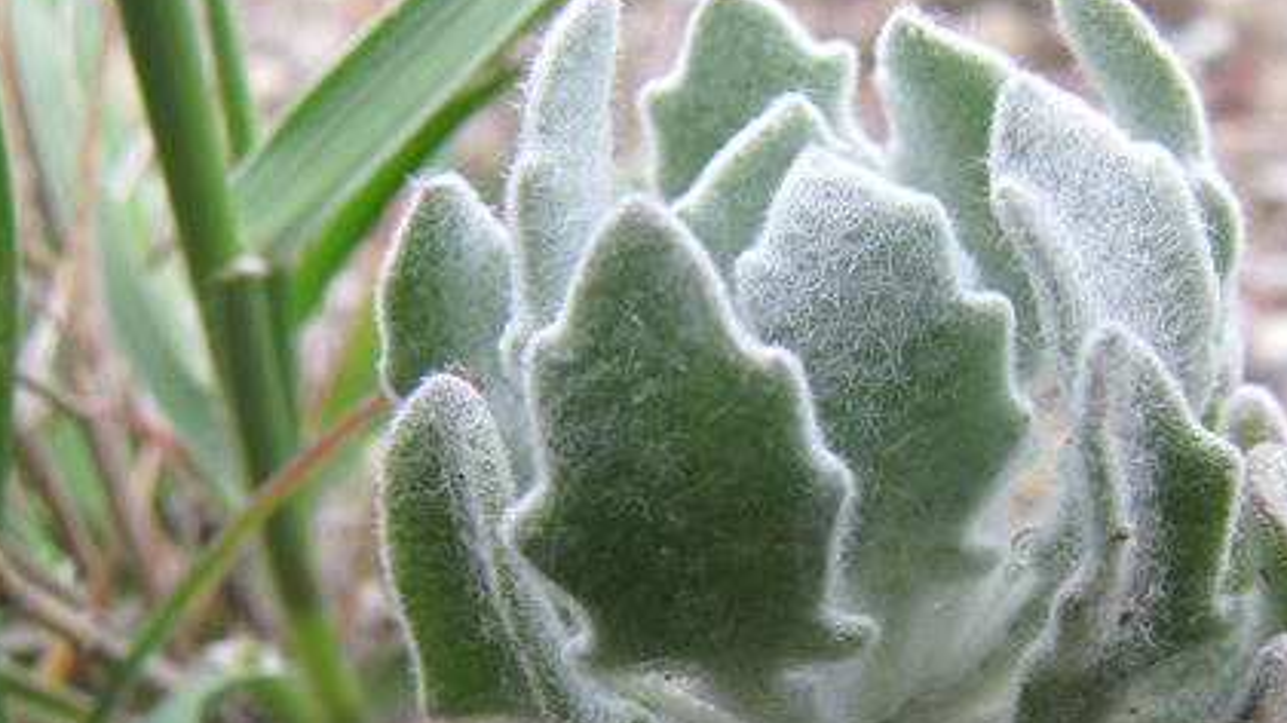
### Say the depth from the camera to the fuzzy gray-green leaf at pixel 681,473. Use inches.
Approximately 4.4 in

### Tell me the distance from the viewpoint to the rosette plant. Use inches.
Approximately 4.5 in

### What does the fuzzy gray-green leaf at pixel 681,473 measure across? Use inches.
Approximately 0.6 in

